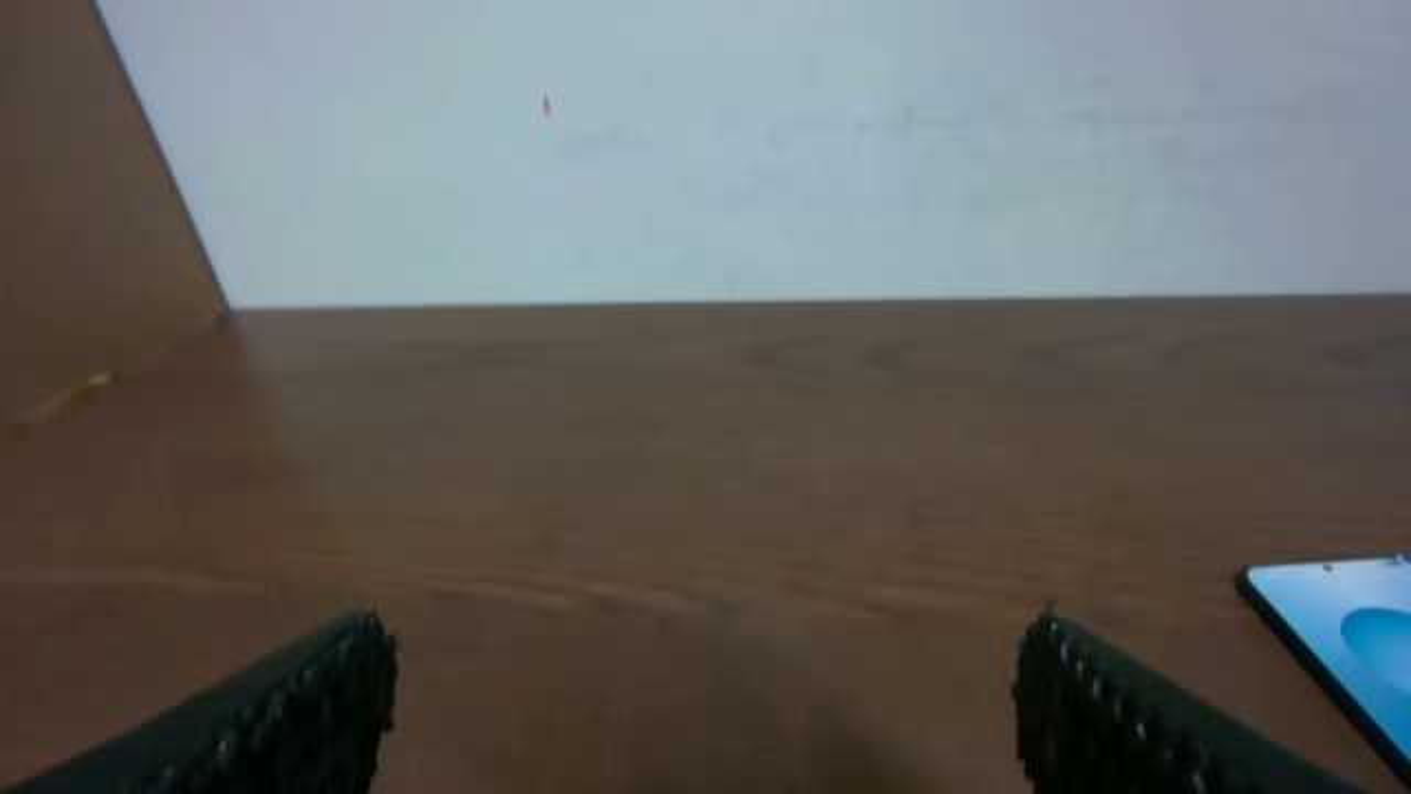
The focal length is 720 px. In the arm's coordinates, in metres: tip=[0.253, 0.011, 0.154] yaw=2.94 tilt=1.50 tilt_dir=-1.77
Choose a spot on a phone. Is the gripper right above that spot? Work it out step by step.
Phone: pixel (1334, 605)
Where the gripper would land: below the image
Error right in the image: about 0.248 m
Error up in the image: about 0.145 m
Image right, in the arm's axes = (cos(yaw), sin(yaw)) = (cos(2.94), sin(2.94)) = (-0.980, 0.200)
Image up, in the arm's axes = (-sin(yaw), cos(yaw)) = (-0.200, -0.980)
Move = error right * image right + error up * image up = 0.248 * (-0.980, 0.200) + 0.145 * (-0.200, -0.980) = (-0.272, -0.092) m
New position = tip + move = (0.253, 0.011) + (-0.272, -0.092) = (-0.019, -0.081) m
Distance to move = sqrt((-0.272)^2 + (-0.092)^2) = 0.287 m
Lined up (within 0.02 m)? 0.287 >= 0.02, so no
